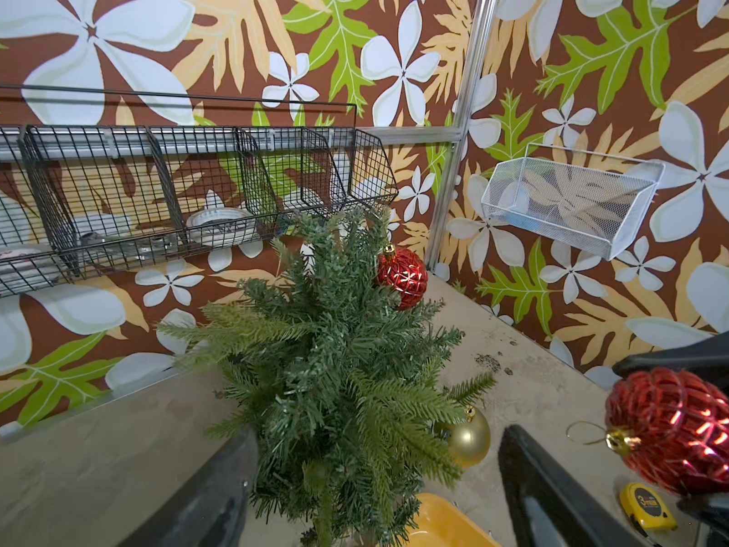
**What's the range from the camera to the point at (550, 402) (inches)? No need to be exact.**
24 in.

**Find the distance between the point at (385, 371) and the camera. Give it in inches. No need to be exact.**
11 in.

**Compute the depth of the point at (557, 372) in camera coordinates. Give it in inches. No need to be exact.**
26 in.

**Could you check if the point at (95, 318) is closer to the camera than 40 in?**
Yes.

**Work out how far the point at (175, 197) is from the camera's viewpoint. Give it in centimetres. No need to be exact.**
41 cm.

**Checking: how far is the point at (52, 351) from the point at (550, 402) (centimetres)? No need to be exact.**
87 cm.

